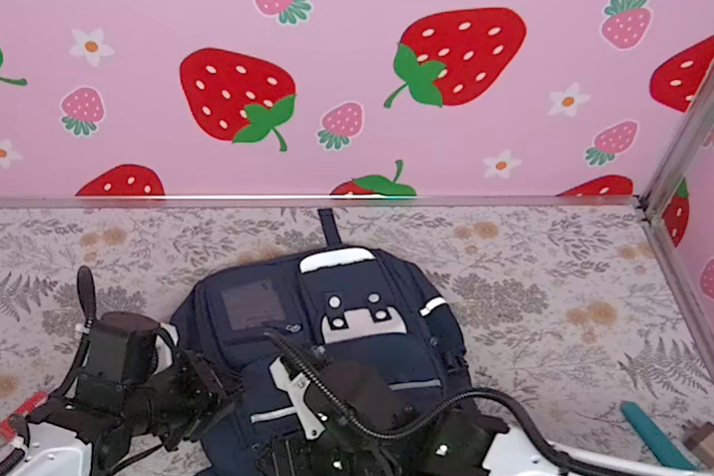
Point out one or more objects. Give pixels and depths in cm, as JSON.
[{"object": "small eraser block", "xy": [713, 446], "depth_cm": 93.4}]
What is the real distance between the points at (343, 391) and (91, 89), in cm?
71.4
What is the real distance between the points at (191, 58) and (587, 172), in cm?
69.1
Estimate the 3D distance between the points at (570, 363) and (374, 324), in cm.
29.8
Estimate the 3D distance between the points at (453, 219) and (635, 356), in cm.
35.2
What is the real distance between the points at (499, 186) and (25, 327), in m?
0.818
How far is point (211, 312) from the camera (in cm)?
101.8
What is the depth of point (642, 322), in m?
1.093
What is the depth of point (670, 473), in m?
0.492
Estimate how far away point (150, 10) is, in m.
1.020
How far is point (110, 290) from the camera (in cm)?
112.3
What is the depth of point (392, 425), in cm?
61.5
